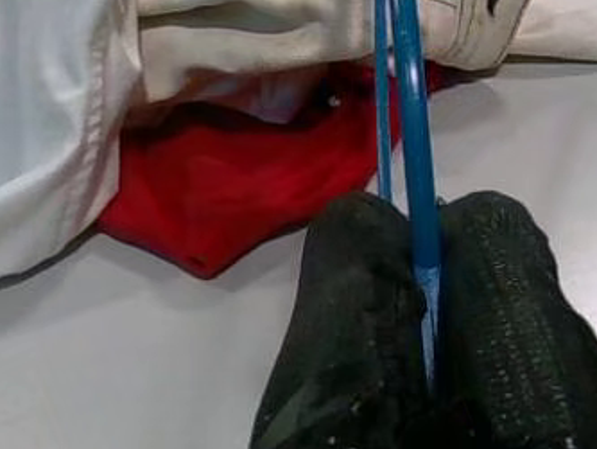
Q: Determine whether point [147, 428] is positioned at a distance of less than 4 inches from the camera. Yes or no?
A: no
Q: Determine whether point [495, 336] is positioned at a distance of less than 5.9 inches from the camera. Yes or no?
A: yes
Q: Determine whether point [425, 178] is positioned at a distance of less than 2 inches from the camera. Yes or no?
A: no
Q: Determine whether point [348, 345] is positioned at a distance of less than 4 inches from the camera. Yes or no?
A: yes
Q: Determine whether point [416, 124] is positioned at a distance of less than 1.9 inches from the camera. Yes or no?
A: no
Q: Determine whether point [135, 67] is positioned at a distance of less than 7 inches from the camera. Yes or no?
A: no
